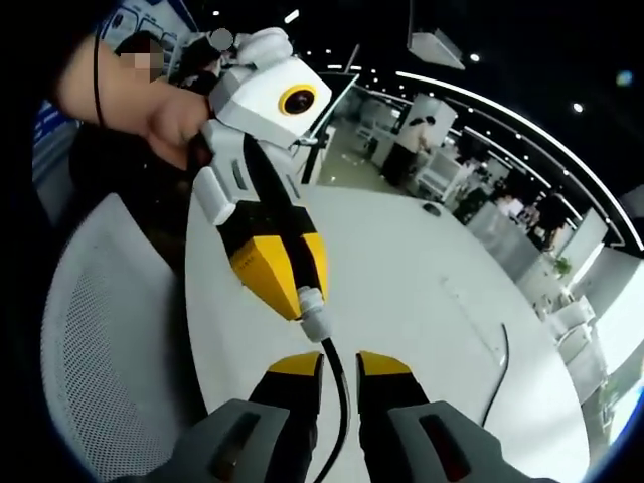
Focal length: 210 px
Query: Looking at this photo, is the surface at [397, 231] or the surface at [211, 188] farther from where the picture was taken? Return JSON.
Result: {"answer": "surface at [397, 231]"}
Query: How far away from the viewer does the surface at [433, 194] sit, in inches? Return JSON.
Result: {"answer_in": 98.7}
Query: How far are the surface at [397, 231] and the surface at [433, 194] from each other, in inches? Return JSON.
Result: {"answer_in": 89.6}
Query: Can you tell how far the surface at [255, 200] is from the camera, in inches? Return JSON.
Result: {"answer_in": 4.6}
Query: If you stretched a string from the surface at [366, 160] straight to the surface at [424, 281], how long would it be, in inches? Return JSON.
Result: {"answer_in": 158.4}
